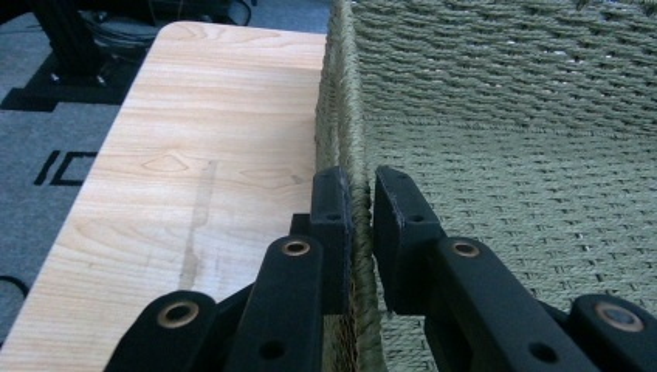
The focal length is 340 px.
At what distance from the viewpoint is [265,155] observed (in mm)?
256

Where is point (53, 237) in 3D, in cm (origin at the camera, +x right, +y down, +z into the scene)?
(-66.2, 12.4, 80.3)

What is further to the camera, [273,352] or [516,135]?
[516,135]

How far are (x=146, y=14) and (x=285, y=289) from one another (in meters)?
1.51

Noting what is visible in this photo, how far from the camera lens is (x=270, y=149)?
0.26 m

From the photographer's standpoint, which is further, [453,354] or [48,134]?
[48,134]

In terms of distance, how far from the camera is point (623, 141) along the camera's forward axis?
29.6cm

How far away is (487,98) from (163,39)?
1.009ft

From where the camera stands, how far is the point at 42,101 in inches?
41.37

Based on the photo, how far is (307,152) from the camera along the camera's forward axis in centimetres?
26.2

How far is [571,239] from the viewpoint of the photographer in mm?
230

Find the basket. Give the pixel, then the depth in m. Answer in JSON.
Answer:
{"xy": [502, 117], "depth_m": 0.284}

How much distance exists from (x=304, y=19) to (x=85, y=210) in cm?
156.7

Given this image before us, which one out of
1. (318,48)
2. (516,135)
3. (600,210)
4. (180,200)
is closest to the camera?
(180,200)

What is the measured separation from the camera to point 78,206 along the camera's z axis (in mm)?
215

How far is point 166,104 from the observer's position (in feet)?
0.91

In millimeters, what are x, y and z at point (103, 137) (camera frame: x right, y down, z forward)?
(-677, -148, 1001)

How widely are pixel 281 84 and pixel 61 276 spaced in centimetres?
21.7
